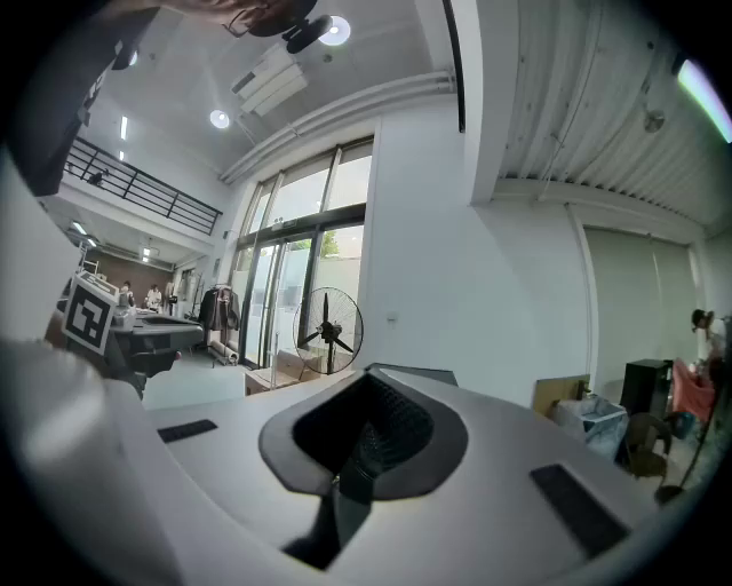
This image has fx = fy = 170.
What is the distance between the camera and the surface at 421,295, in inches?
63.0 inches.

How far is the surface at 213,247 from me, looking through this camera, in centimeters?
380.1 centimeters.

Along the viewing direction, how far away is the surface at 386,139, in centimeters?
221.9 centimeters.

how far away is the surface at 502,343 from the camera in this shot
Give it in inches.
48.8 inches.

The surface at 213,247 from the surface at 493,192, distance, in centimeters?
605.6 centimeters.

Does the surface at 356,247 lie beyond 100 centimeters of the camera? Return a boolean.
True

